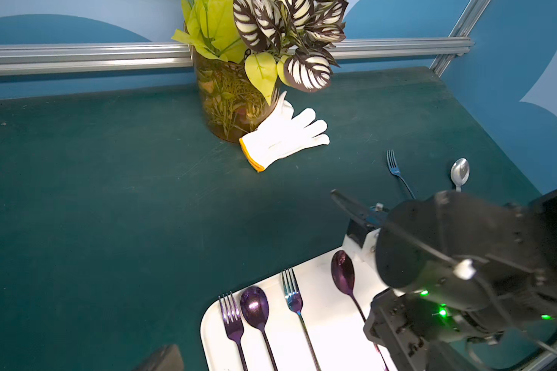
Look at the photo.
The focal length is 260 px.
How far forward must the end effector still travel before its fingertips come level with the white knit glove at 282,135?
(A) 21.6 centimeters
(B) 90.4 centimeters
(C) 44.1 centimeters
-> C
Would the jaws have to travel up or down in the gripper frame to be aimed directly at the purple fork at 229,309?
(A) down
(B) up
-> A
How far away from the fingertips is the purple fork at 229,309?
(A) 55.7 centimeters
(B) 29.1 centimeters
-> B
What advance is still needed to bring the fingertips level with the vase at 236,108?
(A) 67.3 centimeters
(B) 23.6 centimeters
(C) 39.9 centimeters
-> C
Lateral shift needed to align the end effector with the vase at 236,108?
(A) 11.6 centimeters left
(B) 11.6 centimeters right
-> A
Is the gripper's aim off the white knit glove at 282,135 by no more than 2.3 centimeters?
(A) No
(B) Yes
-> A
